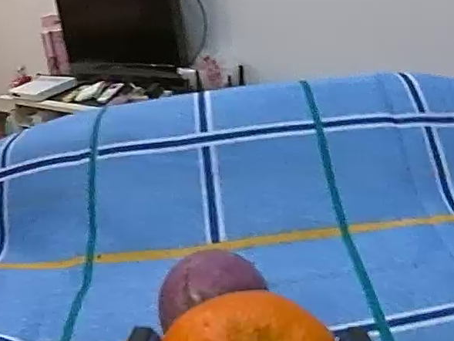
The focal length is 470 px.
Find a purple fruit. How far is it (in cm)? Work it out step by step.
Position in the image: (200, 276)
Edges: (158, 300), (249, 262)
Size in the image = √((249 − 158)² + (300 − 262)²) = 99 px
Real size ≈ 4.1 cm
Depth = focal length × real size / size in the image = 470 × 4.1 / 99 = 19.5 cm
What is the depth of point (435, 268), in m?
0.244
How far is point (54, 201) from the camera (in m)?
0.305
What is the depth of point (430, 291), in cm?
23.0
